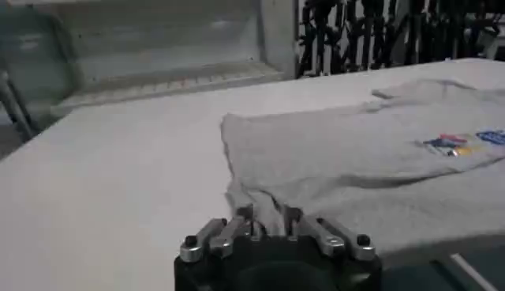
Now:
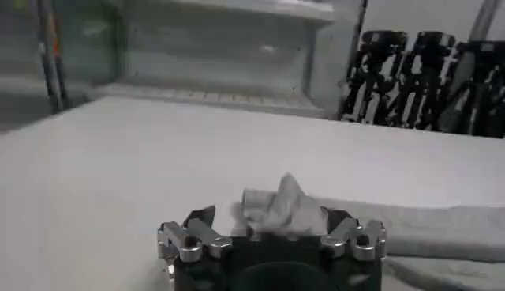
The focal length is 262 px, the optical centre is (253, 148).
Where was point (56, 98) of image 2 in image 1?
[22, 124]
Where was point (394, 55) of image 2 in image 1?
[335, 5]
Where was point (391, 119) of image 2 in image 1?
[347, 65]
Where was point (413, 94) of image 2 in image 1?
[361, 38]
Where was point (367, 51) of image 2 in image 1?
[311, 6]
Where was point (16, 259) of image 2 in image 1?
[59, 248]
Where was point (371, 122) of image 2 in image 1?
[329, 73]
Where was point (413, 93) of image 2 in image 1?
[362, 37]
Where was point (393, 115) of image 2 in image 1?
[348, 62]
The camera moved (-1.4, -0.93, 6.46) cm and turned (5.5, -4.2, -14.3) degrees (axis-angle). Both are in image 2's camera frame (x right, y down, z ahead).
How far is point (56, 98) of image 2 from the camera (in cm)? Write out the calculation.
Match in image 1: (22, 124)
Lens distortion: small
Corrected for the turn = (22, 124) rotated by (-5.5, 4.2, 14.3) degrees = (66, 100)
Parallax in x = 66 - 56 = 10 px
Pixels from centre = 66 - 253 = -187 px
Depth = (focal length * move right - pixels from centre * move ahead) / parallax = (262 * (-1.4) - (-187) * 6.46) / 10 = (-366.8 - (-1208.02)) / 10 = 841.22 / 10 = 84.1 cm
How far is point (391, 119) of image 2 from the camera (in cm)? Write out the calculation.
Match in image 1: (347, 65)
Lens distortion: small
Corrected for the turn = (347, 65) rotated by (-5.5, 4.2, 14.3) degrees = (382, 118)
Parallax in x = 382 - 391 = -9 px, too small to triangulate
Depth by eye: about 119.9 cm
